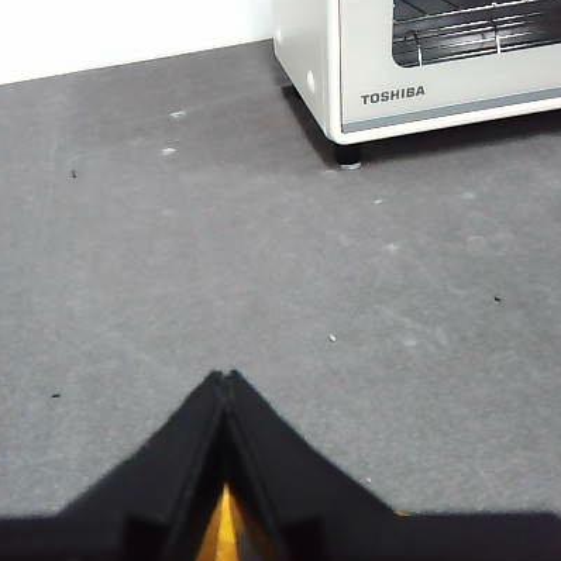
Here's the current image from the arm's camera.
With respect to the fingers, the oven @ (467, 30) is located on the right.
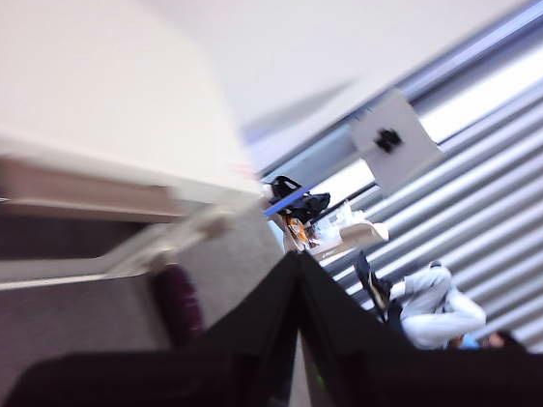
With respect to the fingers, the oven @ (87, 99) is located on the left.
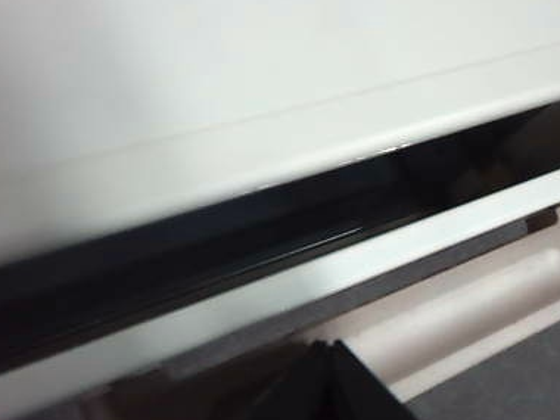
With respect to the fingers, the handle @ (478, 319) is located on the right.
